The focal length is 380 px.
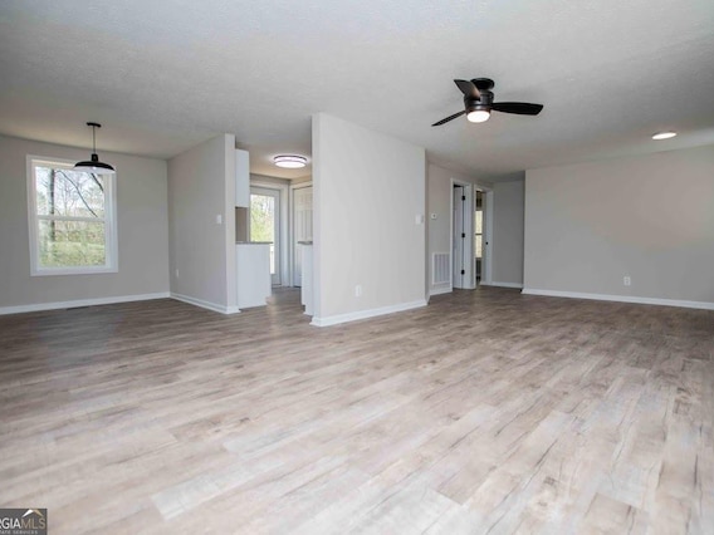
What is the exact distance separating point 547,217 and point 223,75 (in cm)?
569

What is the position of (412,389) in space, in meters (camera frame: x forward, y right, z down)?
(2.36, 0.35, 0.76)

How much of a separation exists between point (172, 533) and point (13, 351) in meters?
3.16

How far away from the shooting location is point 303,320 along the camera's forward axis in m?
4.56

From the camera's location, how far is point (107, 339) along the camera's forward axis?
3.72 m

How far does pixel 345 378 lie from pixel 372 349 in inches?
28.6

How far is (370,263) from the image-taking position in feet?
15.7

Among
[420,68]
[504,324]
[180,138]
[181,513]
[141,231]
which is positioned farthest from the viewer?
[141,231]

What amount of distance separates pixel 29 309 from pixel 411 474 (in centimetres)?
602

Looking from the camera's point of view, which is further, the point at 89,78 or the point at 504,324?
the point at 504,324

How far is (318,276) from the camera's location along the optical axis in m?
4.25

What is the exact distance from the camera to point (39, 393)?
2384 mm

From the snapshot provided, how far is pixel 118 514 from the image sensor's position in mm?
1298

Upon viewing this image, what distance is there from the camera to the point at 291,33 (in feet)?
8.27

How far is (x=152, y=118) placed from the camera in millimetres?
4291

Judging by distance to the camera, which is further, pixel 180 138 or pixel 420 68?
pixel 180 138

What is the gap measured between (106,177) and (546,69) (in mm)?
6093

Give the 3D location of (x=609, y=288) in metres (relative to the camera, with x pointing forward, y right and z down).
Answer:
(6.02, 4.06, 0.33)

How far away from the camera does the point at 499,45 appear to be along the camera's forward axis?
261 cm

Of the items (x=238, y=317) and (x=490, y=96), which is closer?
(x=490, y=96)

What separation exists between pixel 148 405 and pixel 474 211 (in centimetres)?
683

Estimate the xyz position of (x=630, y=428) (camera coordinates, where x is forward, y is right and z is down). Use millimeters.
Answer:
(1833, 1345, 793)

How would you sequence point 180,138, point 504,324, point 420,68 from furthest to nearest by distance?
point 180,138 → point 504,324 → point 420,68
